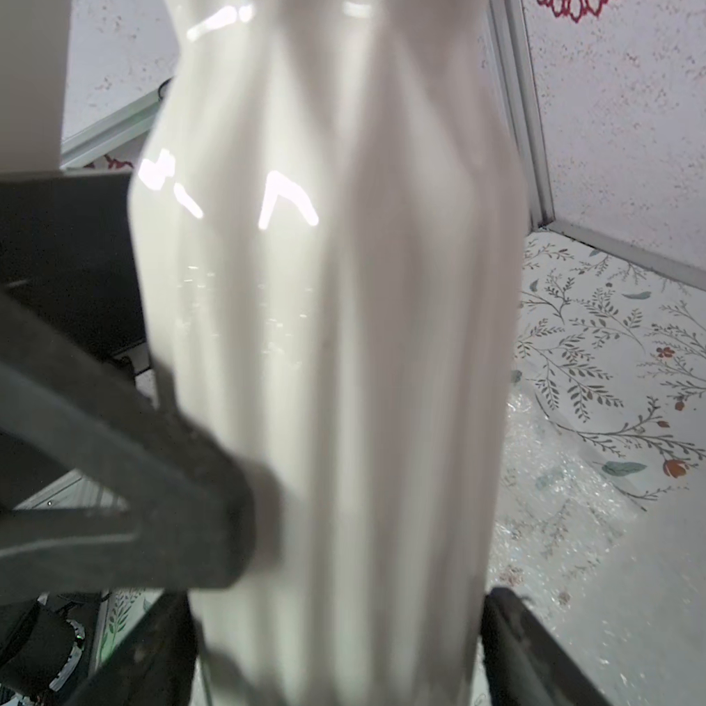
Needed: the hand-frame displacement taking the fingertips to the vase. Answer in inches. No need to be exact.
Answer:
0 inches to the left, 3 inches up and 0 inches back.
